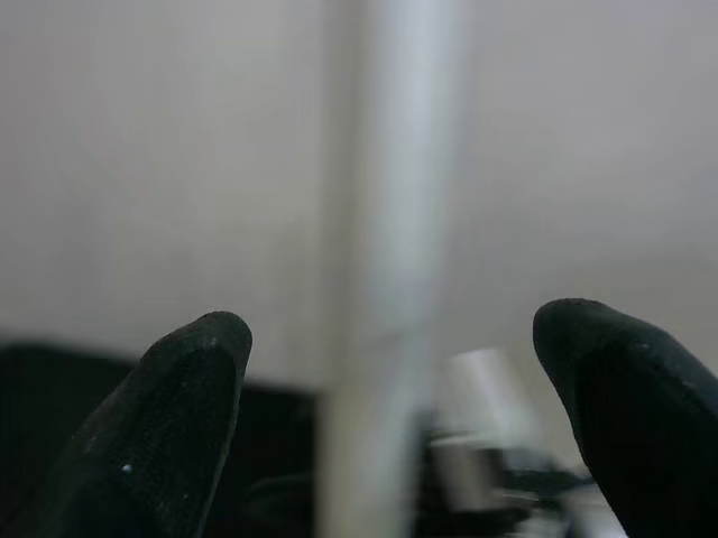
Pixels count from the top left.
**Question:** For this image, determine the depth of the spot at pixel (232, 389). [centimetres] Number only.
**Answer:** 8.6

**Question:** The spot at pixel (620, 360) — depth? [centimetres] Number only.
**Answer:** 7.3

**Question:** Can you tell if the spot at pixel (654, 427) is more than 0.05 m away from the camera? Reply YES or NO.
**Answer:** YES

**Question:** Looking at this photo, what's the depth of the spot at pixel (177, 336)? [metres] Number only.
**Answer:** 0.081

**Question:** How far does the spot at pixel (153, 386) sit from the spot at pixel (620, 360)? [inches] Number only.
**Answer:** 2.9

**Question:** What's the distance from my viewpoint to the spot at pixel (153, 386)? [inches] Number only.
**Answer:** 2.7

